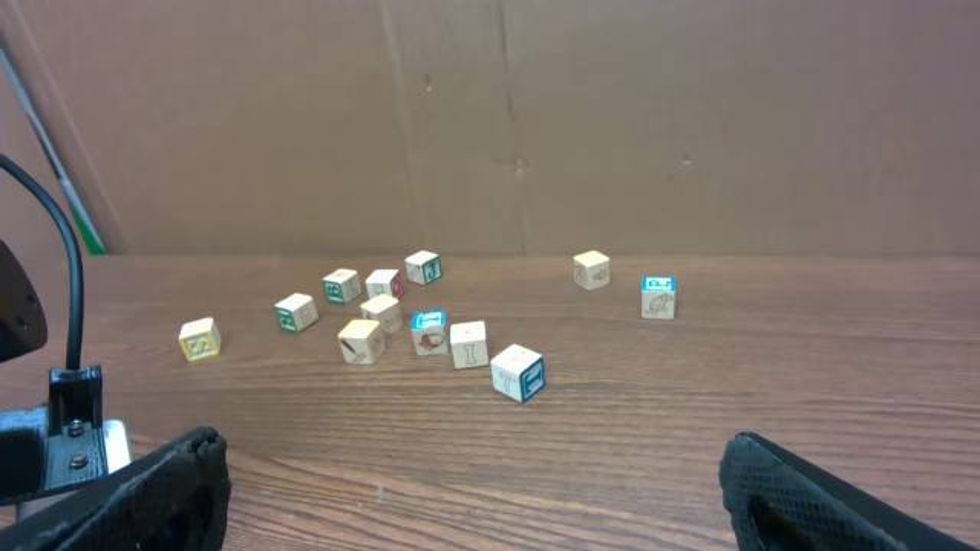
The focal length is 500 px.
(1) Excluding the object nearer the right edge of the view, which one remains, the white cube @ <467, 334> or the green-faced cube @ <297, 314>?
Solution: the green-faced cube
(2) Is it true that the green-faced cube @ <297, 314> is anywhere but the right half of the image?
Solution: yes
